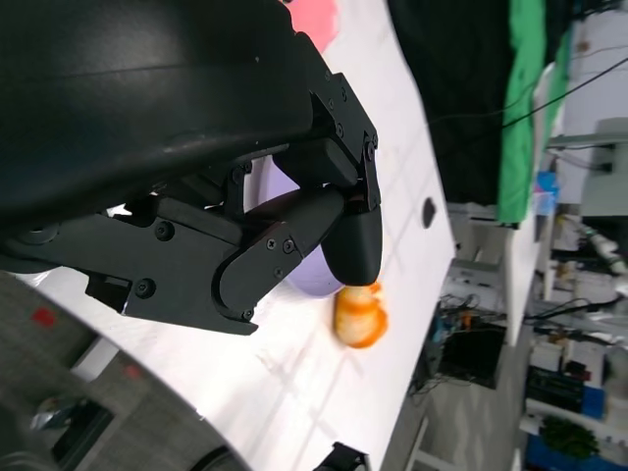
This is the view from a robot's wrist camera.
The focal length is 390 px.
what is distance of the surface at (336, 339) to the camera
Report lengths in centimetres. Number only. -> 50.9
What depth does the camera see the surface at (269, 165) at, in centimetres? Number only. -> 35.3
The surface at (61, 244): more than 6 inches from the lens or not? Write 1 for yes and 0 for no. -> 0
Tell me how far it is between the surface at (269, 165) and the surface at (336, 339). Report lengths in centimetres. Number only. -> 26.1
